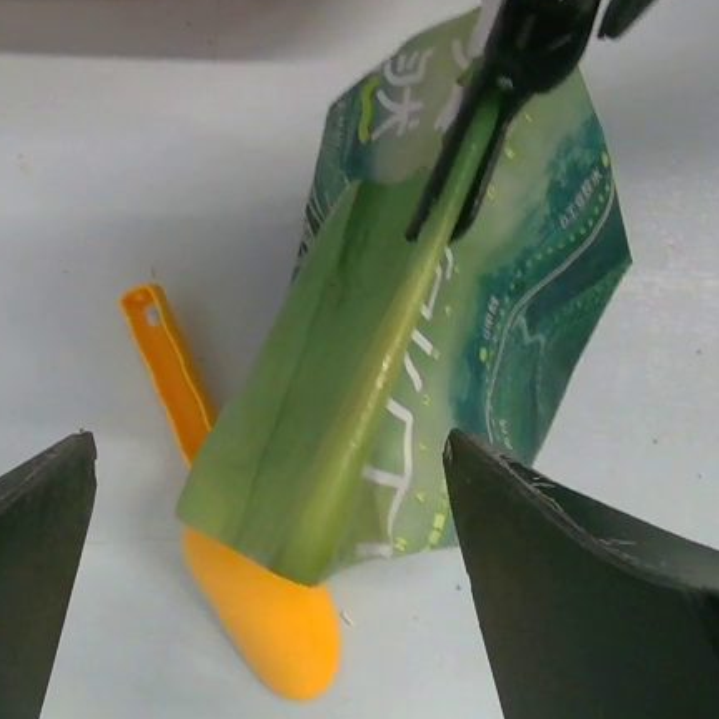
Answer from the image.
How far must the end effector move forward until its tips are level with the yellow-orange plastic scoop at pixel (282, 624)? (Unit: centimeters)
I'd say 0.8cm.
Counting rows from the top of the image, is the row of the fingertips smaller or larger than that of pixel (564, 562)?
The row number is smaller for the fingertips.
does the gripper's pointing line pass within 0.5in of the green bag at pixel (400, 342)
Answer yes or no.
No.
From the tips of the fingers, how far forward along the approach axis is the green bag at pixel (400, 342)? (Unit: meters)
Looks like 0.014m.
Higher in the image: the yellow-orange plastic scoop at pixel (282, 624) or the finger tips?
In the image, the finger tips appear higher than the yellow-orange plastic scoop at pixel (282, 624).
